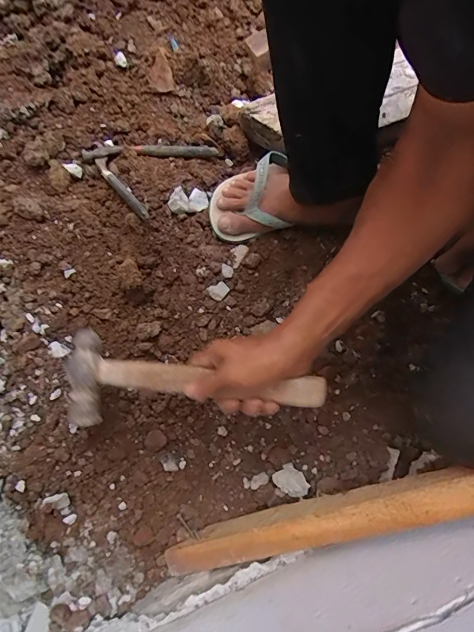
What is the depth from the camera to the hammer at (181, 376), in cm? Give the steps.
Opposite edges: (68, 396), (325, 379)
Real size across the line of sight ≈ 28.8 cm
Size in the image = √((325 − 68)² + (396 − 379)²) = 258 px
Focal length ≈ 390 px
Depth = focal length × real size ÷ size in the image = 390 × 28.8 ÷ 258 = 43.5 cm
